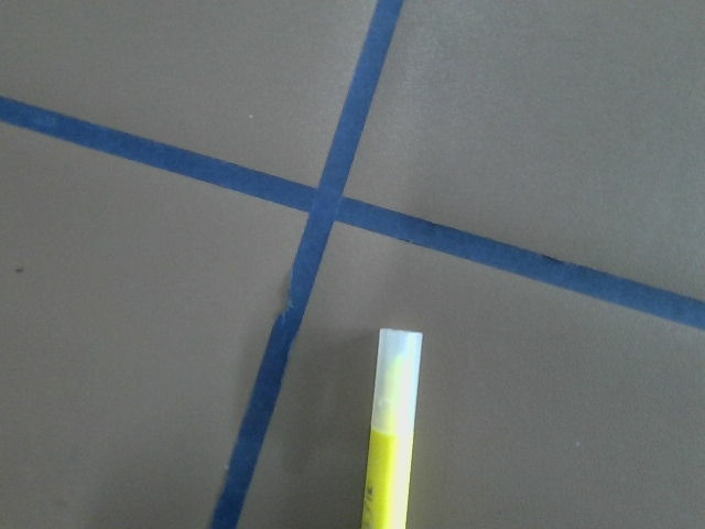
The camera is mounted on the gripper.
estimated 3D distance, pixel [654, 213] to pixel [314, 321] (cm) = 13.7
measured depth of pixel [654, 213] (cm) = 19.4
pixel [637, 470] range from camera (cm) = 18.7
